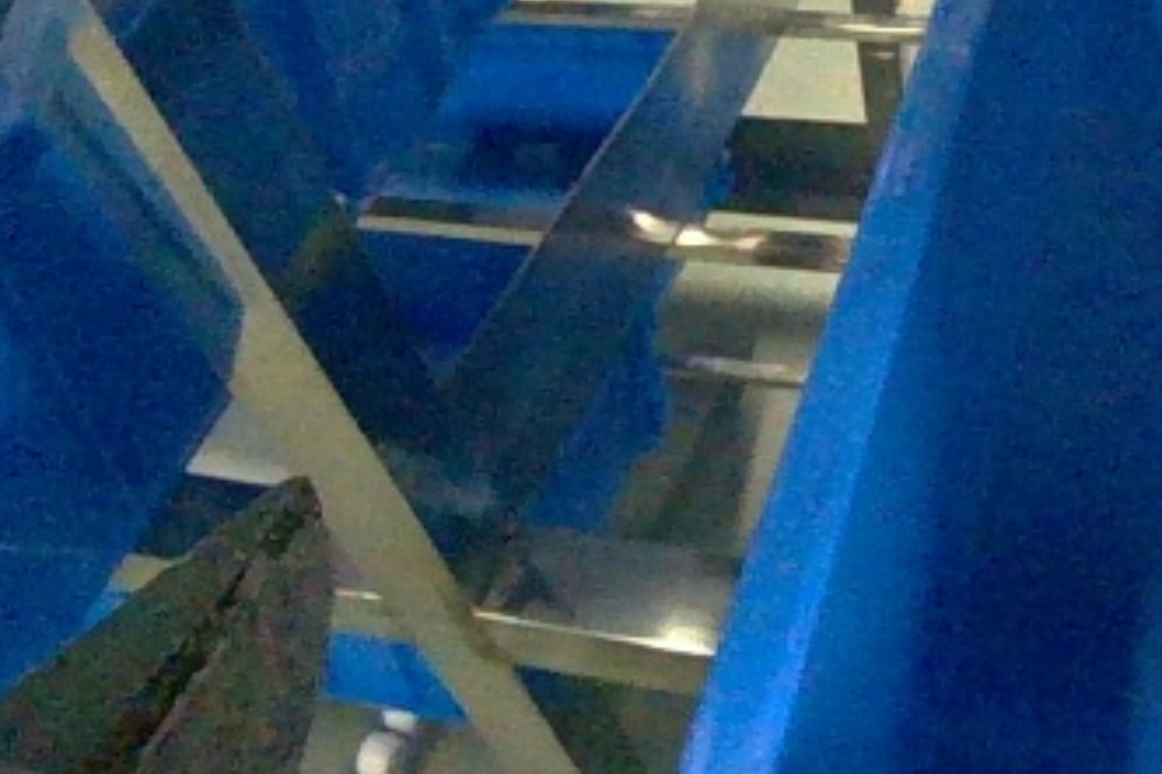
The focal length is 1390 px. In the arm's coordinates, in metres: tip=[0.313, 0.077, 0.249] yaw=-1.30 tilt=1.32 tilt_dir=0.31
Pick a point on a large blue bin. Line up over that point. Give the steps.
Large blue bin: at (1107, 716)
Spot straight below the gripper: below the picture
Offset right in the picture ≈ 0.046 m
Offset up in the picture ≈ 0.147 m
Picture right, in the arm's axes = (cos(yaw), sin(yaw)) = (cos(-1.30), sin(-1.30)) = (0.267, -0.964)
Picture up, in the arm's axes = (-sin(yaw), cos(yaw)) = (0.964, 0.267)
Move = offset right · picture right + offset up · picture up = 0.046 · (0.267, -0.964) + 0.147 · (0.964, 0.267) = (0.154, -0.005) m
New position = tip + move = (0.313, 0.077) + (0.154, -0.005) = (0.467, 0.072) m
Length of the move = √(0.154² + (-0.005)²) = 0.154 m
Lined up to begin with (within 0.02 m)? 0.154 ≥ 0.02, so no
